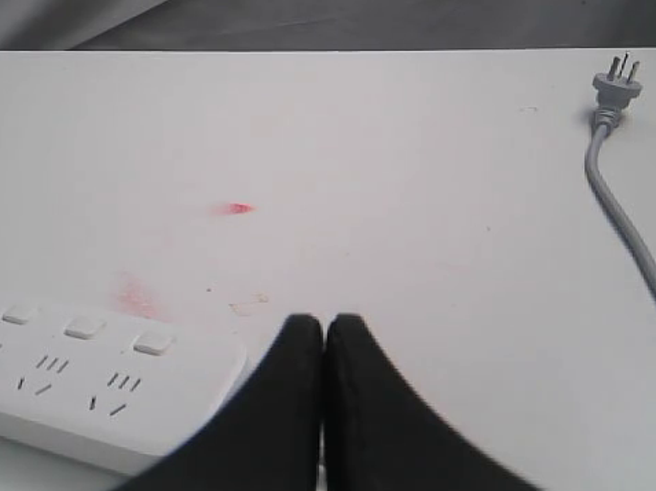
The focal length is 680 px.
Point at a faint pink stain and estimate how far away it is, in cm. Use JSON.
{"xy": [134, 299], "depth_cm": 40.8}
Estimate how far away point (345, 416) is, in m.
0.084
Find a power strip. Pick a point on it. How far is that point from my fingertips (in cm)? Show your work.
Where the fingertips would meet: at (324, 399), depth ≈ 12.0 cm
Power strip: at (103, 388), depth ≈ 31.3 cm
Forward = object depth - fingertip depth = 31.3 - 12.0 = 19.3 cm
Right of the fingertips ≈ -9.9 cm
Down from the fingertips ≈ 4.9 cm
Total distance = sqrt(forward^2 + right^2 + down^2) = sqrt(19.3^2 + (-9.9)^2 + 4.9^2) = 22.2 cm
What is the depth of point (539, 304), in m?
0.372
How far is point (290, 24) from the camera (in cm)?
124.3
